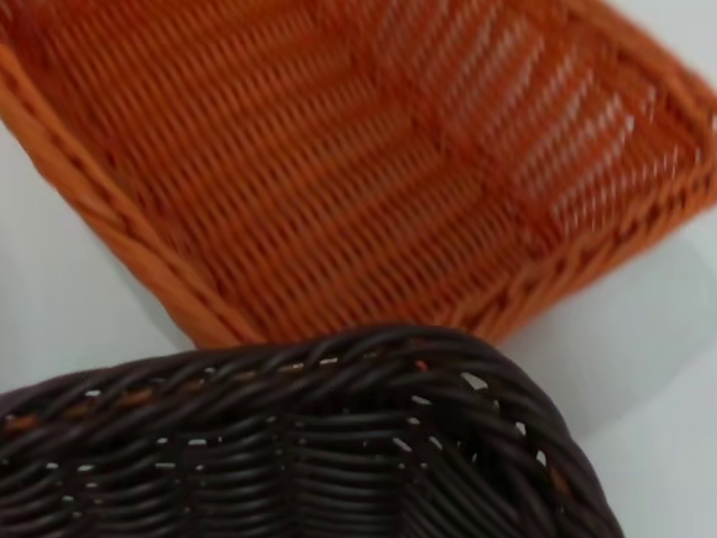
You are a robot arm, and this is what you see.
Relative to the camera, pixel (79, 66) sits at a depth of 38.2 centimeters.
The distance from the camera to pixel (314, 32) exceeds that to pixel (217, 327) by 17.2 centimeters.
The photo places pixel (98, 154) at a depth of 35.5 centimeters.
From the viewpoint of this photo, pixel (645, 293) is 37.2 centimeters away.
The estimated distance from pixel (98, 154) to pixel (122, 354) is 8.2 centimeters.
